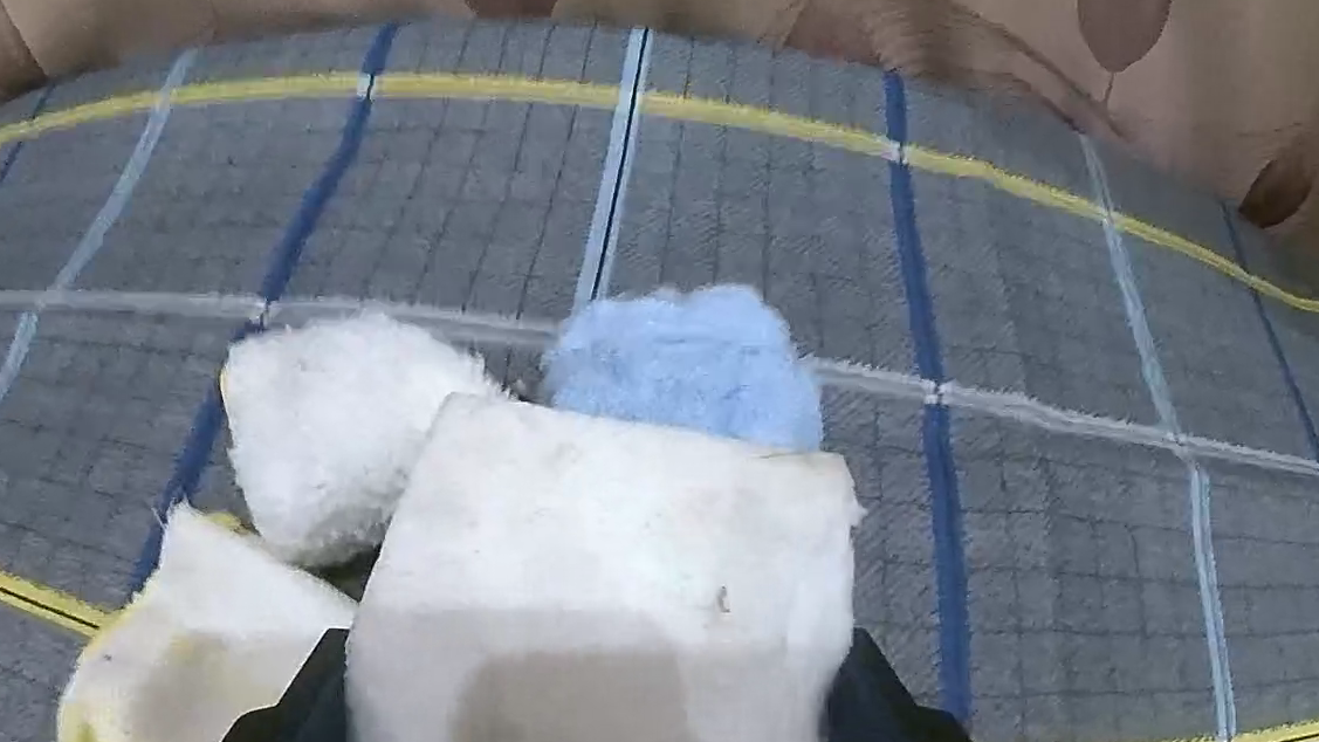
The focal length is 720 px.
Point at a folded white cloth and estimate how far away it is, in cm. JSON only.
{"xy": [602, 627], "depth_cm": 9.6}
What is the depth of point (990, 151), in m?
0.246
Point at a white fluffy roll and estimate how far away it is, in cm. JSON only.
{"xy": [332, 440], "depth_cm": 13.2}
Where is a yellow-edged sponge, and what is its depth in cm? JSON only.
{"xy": [192, 663], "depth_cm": 12.4}
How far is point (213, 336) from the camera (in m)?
0.200
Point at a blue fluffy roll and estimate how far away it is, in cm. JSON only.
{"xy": [684, 370], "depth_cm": 15.5}
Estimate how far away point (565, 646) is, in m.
0.095
